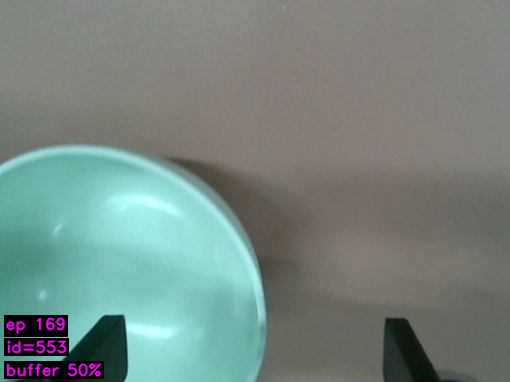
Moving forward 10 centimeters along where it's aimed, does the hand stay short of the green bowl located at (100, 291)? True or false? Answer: false
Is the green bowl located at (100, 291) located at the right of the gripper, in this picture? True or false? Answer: false
